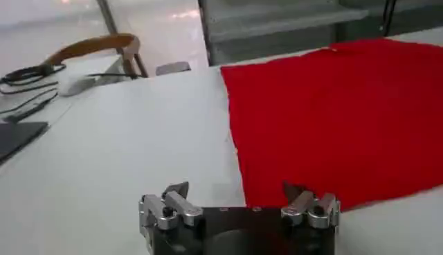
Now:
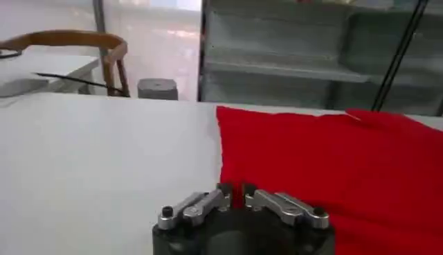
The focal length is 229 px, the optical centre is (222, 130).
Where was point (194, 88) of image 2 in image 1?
[205, 63]
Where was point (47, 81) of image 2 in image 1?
[94, 79]
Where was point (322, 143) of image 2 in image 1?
[302, 74]
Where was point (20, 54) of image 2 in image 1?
[65, 66]
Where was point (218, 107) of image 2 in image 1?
[222, 68]
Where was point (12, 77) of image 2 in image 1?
[74, 80]
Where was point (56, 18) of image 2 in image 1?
[74, 31]
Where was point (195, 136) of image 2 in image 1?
[206, 89]
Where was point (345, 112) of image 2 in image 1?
[328, 48]
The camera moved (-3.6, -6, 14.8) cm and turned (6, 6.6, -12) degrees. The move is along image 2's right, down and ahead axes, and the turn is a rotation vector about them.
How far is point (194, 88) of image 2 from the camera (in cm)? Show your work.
Match in image 1: (205, 63)
Lens distortion: small
Corrected for the turn = (205, 63) rotated by (-6, -6.6, 12) degrees = (191, 83)
Disparity in y = 83 − 88 = -5 px, too small to triangulate
Depth ≈ 176.3 cm
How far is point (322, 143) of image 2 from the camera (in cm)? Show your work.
Match in image 1: (302, 74)
Lens distortion: small
Corrected for the turn = (302, 74) rotated by (-6, -6.6, 12) degrees = (279, 114)
Disparity in x = 279 − 322 = -43 px
Pixels from centre = 279 − 222 = 57 px
Depth = (focal length × move right − pixels from centre × move ahead) ÷ disparity = (229 × (-3.6) − 57 × 14.8) ÷ (-43) = (-824.4 − 843.6) ÷ (-43) = -1668 ÷ (-43) = 38.8 cm
